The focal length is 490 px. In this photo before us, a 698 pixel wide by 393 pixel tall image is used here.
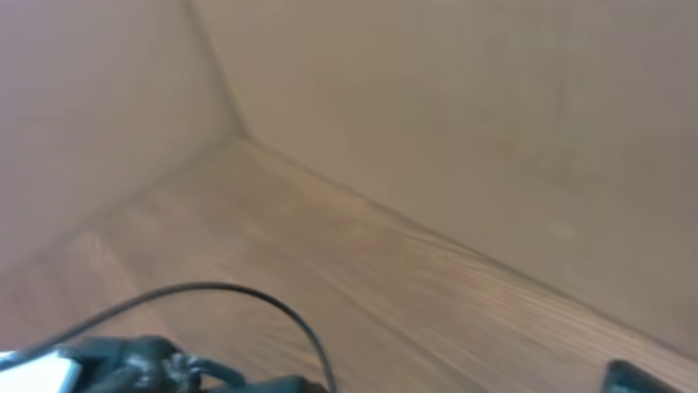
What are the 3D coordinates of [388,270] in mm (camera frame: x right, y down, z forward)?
(61, 111, 724)

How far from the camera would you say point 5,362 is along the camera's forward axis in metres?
0.30

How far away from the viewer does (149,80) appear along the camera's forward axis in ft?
3.54

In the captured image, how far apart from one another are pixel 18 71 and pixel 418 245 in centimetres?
78.9

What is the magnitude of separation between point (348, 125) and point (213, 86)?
507mm

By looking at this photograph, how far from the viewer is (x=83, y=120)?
1027 mm

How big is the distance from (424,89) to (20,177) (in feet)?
2.73

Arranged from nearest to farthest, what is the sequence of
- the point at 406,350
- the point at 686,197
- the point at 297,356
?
the point at 686,197
the point at 406,350
the point at 297,356

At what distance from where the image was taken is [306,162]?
3.331 ft

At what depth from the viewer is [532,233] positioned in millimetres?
578

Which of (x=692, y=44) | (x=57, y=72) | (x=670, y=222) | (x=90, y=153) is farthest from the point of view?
(x=90, y=153)

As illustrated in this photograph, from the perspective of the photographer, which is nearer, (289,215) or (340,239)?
(340,239)

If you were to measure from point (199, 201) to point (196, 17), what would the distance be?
386 mm

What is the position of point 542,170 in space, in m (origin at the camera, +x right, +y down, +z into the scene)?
(0.211, -0.028, 0.509)

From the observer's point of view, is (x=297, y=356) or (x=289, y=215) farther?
(x=289, y=215)

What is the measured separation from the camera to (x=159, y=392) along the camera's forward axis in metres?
0.09

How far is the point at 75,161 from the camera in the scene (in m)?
1.04

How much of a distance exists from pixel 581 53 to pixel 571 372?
341 millimetres

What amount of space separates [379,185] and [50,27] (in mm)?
676

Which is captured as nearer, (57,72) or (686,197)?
(686,197)

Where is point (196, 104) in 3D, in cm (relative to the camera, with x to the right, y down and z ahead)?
(-34.6, -21.1, 115.9)

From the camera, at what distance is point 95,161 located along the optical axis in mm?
1064

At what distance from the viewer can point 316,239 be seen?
2.734 feet
